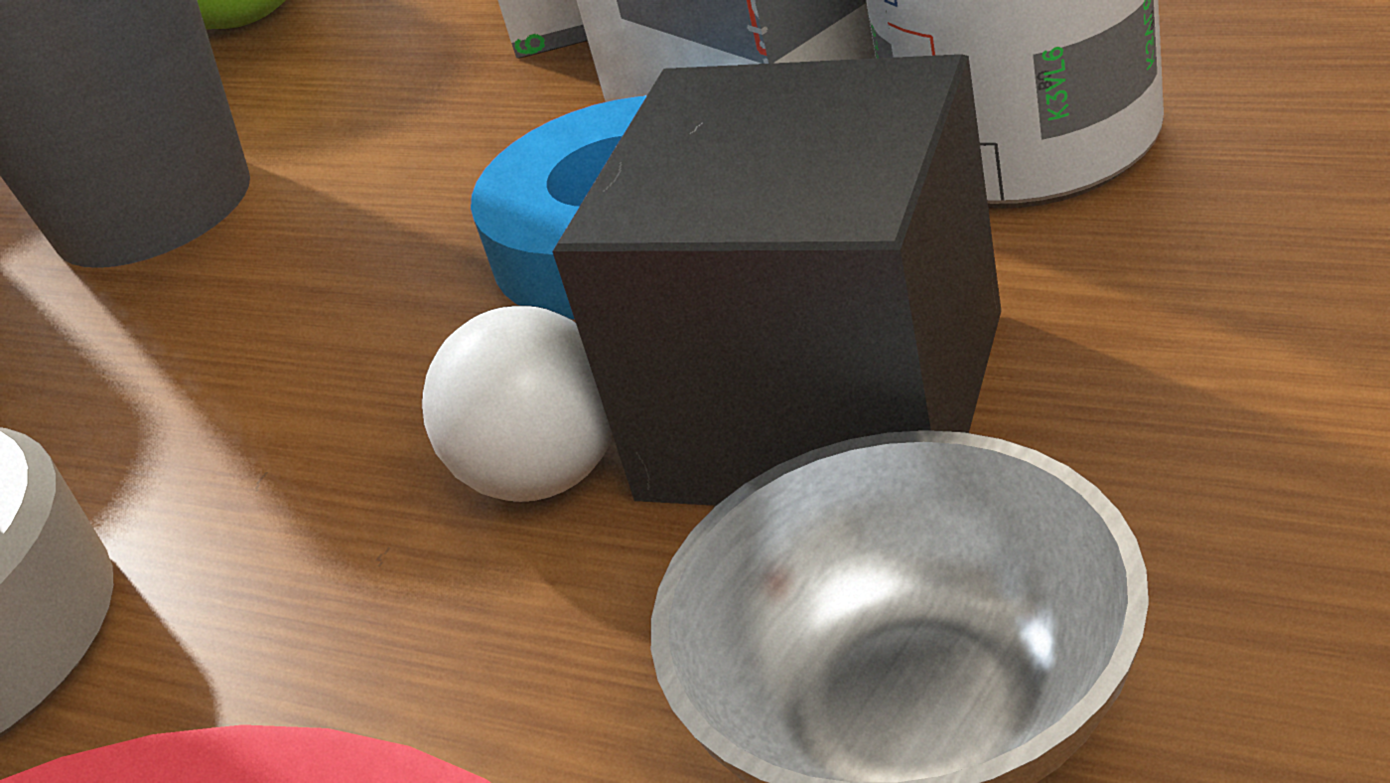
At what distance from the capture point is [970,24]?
0.35m

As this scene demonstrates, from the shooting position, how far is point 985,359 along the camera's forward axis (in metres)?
0.34

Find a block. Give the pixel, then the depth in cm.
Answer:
(784,266), 28.3 cm

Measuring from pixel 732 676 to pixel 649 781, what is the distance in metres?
0.02

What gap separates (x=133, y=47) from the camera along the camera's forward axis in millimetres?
426

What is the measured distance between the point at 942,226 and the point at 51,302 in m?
0.27

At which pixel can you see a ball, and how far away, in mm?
[515, 404], 316 mm

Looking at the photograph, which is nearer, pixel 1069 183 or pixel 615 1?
pixel 1069 183

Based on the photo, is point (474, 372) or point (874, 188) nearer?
point (874, 188)

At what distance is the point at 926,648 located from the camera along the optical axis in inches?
11.15

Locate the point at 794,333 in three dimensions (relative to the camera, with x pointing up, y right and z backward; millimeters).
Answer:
(10, 18, -292)

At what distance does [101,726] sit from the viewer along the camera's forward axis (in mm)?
319

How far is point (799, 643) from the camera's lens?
28.8 cm

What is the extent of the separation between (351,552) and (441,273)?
0.10 metres

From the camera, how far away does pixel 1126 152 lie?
38.0 cm

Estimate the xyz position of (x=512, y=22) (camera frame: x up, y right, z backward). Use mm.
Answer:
(112, -55, -500)

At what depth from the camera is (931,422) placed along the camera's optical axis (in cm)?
29.8

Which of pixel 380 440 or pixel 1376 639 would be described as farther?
pixel 380 440

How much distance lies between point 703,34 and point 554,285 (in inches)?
3.03
